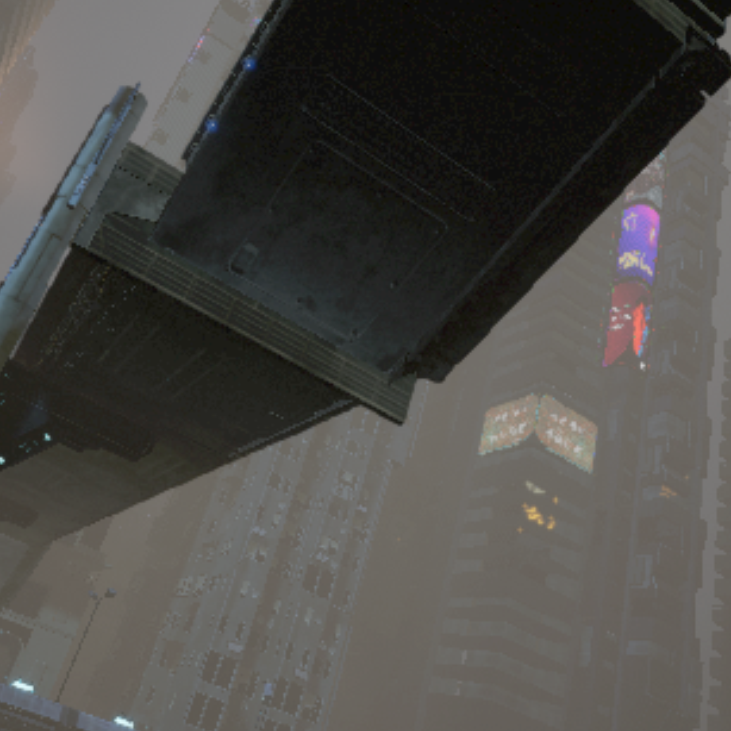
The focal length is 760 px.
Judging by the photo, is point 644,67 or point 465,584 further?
point 465,584

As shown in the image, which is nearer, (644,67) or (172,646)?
(644,67)

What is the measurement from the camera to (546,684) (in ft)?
242

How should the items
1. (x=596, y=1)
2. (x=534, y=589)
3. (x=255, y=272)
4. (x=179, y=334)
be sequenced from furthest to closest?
(x=534, y=589) → (x=179, y=334) → (x=255, y=272) → (x=596, y=1)

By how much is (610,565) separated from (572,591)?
452 cm

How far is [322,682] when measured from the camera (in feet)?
203

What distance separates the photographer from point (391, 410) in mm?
11878

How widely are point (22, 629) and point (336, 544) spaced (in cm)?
2548

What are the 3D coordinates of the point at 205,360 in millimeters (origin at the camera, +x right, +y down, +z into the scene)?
(-2769, -94, 12762)

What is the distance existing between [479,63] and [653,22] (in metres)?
2.03

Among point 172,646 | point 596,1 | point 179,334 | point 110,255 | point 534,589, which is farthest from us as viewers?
point 534,589

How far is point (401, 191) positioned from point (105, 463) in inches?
512

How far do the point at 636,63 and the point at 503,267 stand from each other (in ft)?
9.75

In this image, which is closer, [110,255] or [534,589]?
[110,255]

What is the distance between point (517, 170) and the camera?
1030 centimetres

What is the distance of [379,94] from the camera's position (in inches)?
376

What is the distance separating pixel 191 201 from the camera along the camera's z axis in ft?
33.1

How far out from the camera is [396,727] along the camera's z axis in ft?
242

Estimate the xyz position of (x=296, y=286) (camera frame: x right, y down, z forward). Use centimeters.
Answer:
(-105, -115, 1098)

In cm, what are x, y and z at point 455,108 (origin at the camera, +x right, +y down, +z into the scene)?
(109, -325, 975)

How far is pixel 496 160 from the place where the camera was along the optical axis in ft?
33.4

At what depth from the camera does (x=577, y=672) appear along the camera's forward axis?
7528 cm

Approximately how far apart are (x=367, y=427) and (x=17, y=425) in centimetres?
5564
